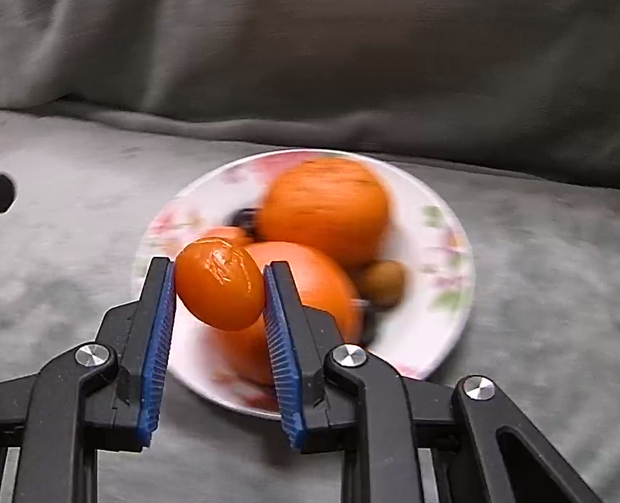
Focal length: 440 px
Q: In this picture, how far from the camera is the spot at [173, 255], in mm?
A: About 243 mm
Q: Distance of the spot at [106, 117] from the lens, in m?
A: About 0.369 m
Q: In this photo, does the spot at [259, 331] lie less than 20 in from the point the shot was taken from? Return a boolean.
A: True
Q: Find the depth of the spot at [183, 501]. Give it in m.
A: About 0.171 m
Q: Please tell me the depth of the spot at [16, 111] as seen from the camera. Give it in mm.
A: About 389 mm
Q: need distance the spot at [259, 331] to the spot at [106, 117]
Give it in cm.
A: About 30.8 cm
